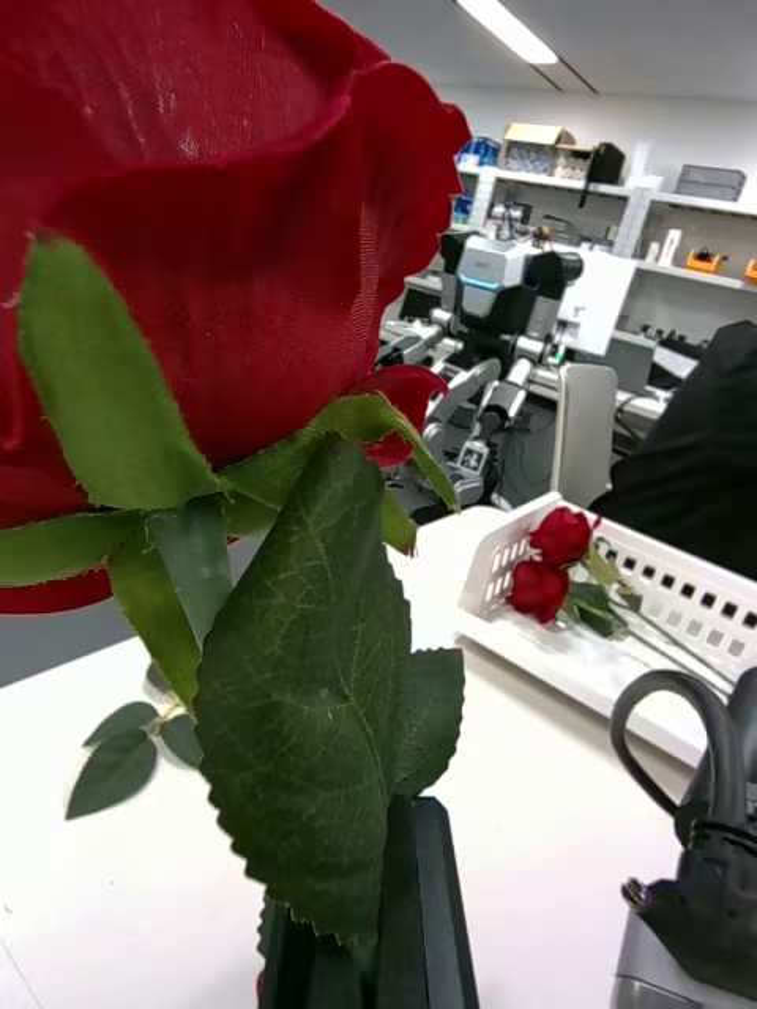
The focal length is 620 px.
Q1. Is the red rose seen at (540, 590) too wide to fit between gripper fingers opened all the way to 12 centimetres?
A1. no

Q2. the move from the red flower seen at (560, 538) to the red rose seen at (540, 590) in camera left/right, up/down, forward/back?
A2. left: 2 centimetres, down: 6 centimetres, forward: 0 centimetres

Q3. The gripper's maximum opening is 10 centimetres. Is the red flower too wide to go between the fingers?
A3. no

